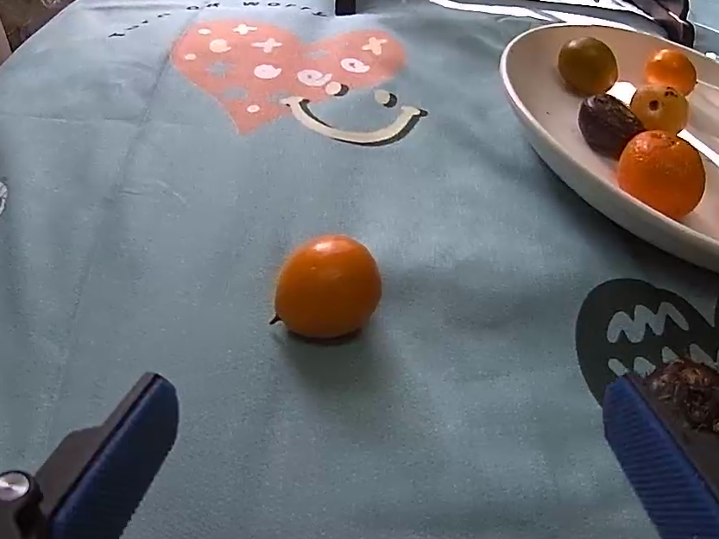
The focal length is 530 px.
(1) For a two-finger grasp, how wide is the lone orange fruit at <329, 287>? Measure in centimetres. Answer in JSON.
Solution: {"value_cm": 3.8}
